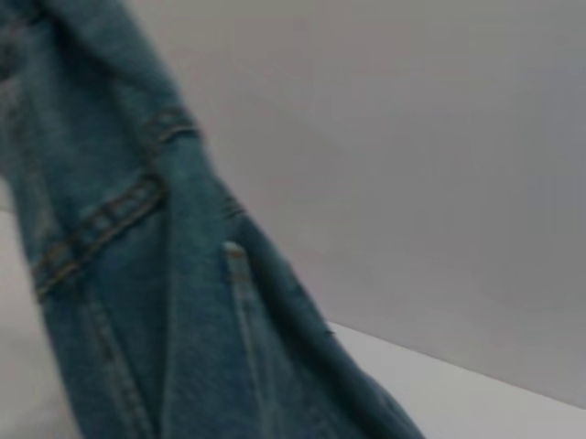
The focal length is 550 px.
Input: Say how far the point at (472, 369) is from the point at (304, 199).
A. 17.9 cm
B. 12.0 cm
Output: A. 17.9 cm
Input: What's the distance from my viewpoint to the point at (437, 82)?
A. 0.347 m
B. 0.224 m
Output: A. 0.347 m
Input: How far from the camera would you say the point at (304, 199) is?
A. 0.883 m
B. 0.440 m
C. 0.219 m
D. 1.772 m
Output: B. 0.440 m
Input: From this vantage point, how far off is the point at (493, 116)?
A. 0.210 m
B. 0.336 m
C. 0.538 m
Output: B. 0.336 m
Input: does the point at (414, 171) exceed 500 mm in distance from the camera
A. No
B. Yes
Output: A. No
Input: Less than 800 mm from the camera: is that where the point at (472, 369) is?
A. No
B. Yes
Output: B. Yes
